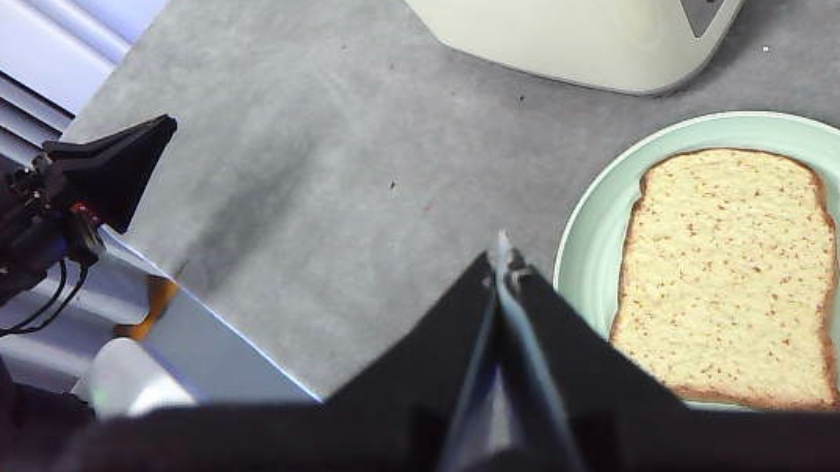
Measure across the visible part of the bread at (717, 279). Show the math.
Real span ≈ 11.2 cm
Opposite edges: (619, 279), (836, 279)
Span in pixels = 836 − 619 = 217 px
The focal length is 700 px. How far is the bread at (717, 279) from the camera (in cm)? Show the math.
Distance from the camera = focal length × real span ÷ span in pixels = 700 × 11.2 ÷ 217 = 36.1 cm
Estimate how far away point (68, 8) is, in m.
1.291
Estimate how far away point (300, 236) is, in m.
0.565
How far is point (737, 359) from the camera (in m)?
0.356
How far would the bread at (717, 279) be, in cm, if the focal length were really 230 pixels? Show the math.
Distance from the camera = focal length × real span ÷ span in pixels = 230 × 11.2 ÷ 217 = 11.9 cm
